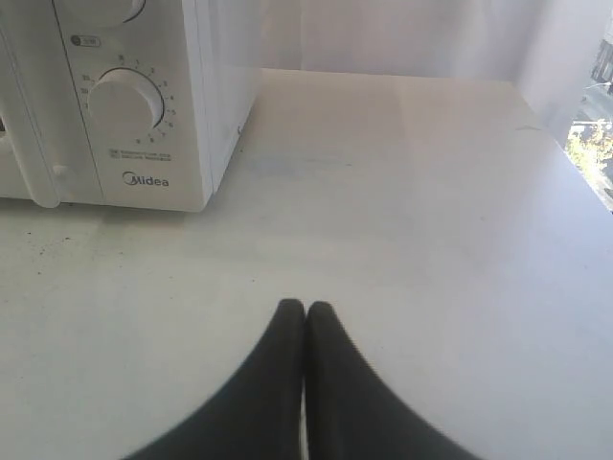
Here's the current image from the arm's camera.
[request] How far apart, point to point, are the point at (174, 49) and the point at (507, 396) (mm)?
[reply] About 286 millimeters.
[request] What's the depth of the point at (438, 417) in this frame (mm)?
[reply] 254 millimeters.
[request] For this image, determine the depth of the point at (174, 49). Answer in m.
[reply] Looks like 0.302 meters.
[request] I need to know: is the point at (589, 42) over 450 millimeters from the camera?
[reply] Yes
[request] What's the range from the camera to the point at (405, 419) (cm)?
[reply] Somewhere near 7.0 centimeters.
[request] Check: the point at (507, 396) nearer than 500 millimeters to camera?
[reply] Yes
